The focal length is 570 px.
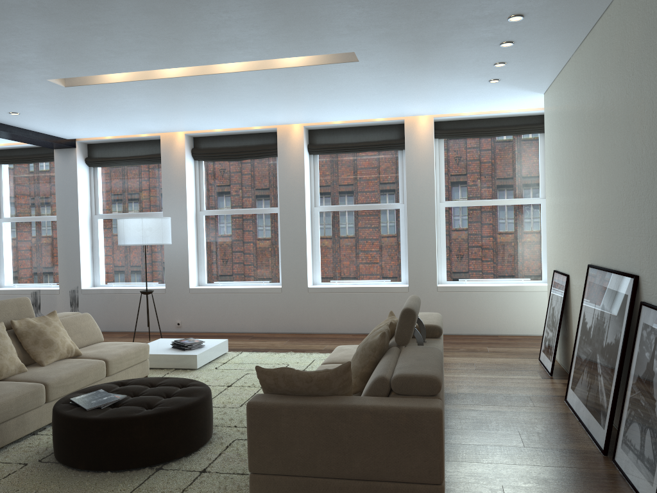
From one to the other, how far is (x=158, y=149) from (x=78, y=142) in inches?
50.5

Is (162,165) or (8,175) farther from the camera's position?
(8,175)

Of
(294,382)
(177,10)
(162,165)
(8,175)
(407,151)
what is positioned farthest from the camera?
(8,175)

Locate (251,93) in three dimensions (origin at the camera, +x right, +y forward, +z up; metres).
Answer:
(-0.84, 6.21, 1.67)

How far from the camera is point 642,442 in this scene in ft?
10.2

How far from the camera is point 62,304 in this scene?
905cm

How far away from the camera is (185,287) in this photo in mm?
8623

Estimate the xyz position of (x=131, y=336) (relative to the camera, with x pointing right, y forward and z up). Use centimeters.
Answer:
(-293, 847, -133)

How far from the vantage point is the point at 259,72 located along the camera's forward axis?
5434mm

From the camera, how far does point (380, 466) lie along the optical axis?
2808 mm

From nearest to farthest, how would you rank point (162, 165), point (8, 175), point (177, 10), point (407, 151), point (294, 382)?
point (294, 382)
point (177, 10)
point (407, 151)
point (162, 165)
point (8, 175)

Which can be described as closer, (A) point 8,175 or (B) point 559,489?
(B) point 559,489

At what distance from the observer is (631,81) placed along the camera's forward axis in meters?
3.59

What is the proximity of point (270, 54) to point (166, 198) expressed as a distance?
4.33 metres

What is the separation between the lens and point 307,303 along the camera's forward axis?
825cm

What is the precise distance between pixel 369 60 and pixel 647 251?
289cm

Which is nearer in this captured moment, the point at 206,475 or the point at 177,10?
the point at 206,475

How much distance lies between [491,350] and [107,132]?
240 inches

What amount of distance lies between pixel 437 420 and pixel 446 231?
18.5 ft

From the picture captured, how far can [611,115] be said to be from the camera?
13.2ft

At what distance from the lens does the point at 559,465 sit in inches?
136

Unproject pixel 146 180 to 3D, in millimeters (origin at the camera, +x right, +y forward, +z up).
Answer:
(-2910, 9104, 1063)

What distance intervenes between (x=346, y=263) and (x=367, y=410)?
5672 millimetres
